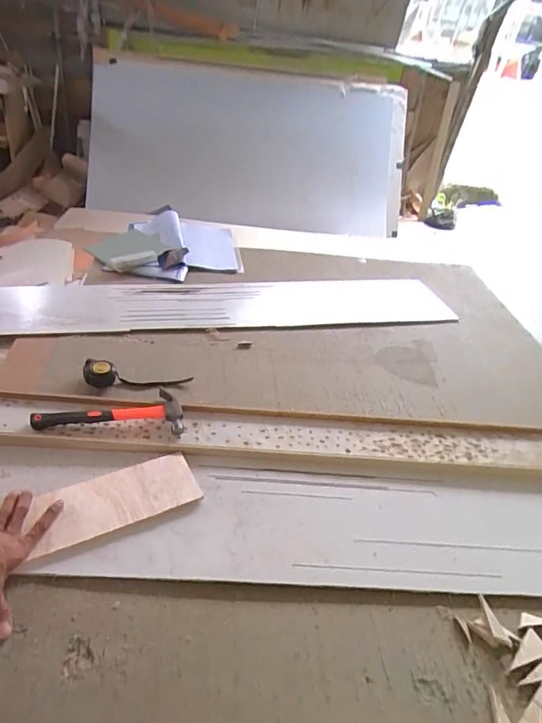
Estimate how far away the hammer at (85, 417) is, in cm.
86.5
